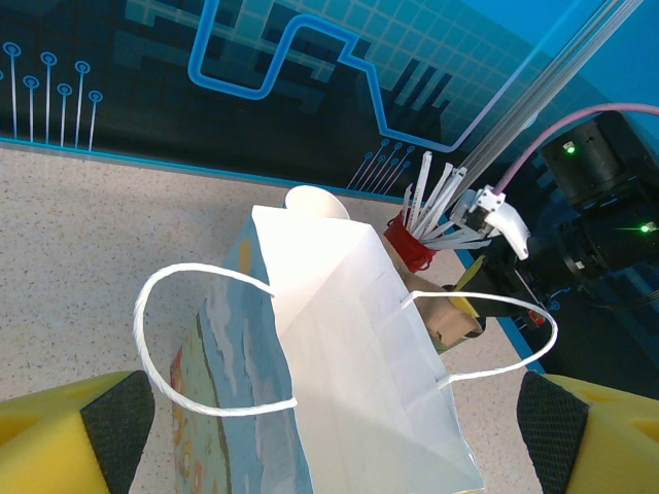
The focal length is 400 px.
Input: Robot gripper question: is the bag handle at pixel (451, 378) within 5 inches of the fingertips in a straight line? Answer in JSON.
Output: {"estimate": false}
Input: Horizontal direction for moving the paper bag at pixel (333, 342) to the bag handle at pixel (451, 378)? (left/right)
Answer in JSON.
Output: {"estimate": "right"}
